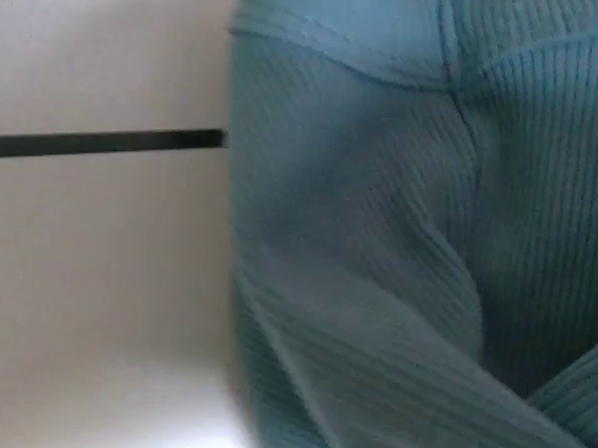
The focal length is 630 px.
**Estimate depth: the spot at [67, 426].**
Roughly 121 millimetres from the viewpoint.

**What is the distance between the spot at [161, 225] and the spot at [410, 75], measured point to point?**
Estimated: 59 millimetres.

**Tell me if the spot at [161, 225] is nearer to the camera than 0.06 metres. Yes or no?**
No

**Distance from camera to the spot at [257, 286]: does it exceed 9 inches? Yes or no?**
No

